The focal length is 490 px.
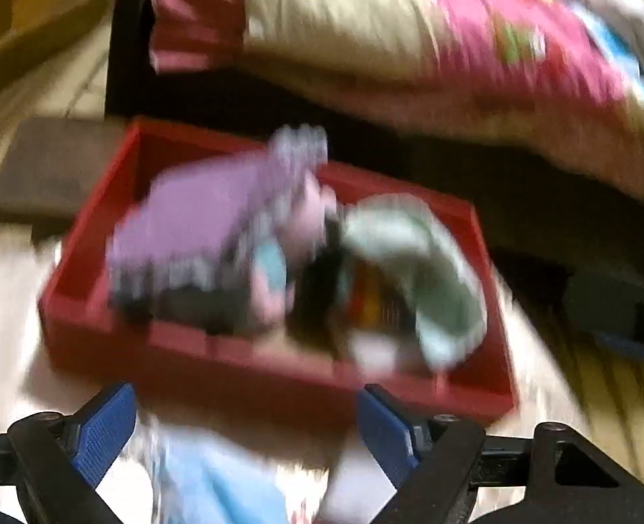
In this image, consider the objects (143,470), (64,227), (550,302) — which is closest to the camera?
(143,470)

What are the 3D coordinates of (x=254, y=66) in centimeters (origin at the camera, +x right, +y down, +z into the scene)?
(-6.2, -19.3, 45.8)

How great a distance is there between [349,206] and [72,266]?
0.711 feet

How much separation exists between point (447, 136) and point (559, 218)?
23.5cm

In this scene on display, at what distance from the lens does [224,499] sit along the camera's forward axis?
232mm

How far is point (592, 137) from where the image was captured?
543 millimetres

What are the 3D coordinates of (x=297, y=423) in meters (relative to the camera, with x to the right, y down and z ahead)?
(-0.013, 0.097, 0.287)

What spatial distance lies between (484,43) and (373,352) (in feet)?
1.10

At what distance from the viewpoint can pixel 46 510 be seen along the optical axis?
0.195 feet

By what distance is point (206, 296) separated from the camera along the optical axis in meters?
0.24

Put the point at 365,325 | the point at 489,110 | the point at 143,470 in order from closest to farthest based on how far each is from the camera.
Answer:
1. the point at 143,470
2. the point at 365,325
3. the point at 489,110

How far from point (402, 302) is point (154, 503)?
0.679ft

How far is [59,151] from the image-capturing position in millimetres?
405

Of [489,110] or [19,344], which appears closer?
[19,344]

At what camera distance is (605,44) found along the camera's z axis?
545 mm

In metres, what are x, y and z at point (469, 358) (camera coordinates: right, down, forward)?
(0.108, 0.068, 0.342)

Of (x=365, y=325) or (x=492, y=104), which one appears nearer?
(x=365, y=325)

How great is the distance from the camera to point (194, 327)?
0.25 meters

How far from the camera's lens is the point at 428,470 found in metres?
0.08

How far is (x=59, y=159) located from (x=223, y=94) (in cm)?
17.7

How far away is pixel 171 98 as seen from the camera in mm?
471

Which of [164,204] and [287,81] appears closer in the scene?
[164,204]

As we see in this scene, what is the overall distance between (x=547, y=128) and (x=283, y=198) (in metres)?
0.42
